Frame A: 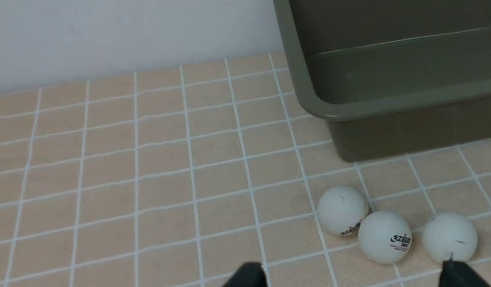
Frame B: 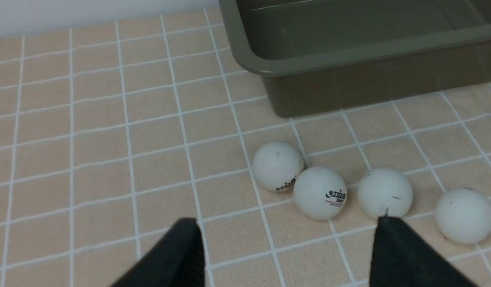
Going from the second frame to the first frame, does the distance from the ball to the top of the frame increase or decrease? increase
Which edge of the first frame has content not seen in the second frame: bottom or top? top
